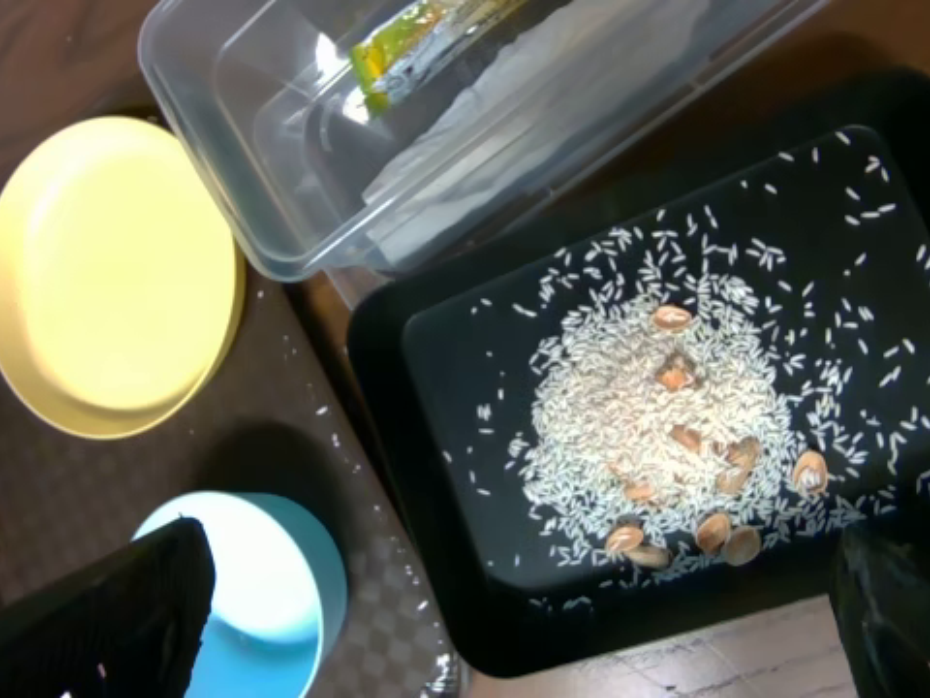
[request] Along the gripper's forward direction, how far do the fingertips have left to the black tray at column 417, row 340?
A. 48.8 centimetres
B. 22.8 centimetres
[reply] B
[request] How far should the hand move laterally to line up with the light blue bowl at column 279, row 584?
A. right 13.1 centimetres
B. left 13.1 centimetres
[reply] B
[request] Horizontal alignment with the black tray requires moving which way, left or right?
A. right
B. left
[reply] B
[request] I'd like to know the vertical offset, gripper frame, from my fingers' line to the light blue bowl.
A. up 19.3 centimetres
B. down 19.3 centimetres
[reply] B
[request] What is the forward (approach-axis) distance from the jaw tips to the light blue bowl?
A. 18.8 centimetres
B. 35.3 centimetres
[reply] A
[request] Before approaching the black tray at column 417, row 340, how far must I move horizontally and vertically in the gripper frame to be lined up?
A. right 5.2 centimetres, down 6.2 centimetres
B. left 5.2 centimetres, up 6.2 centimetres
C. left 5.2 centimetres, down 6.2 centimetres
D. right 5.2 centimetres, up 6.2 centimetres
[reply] C
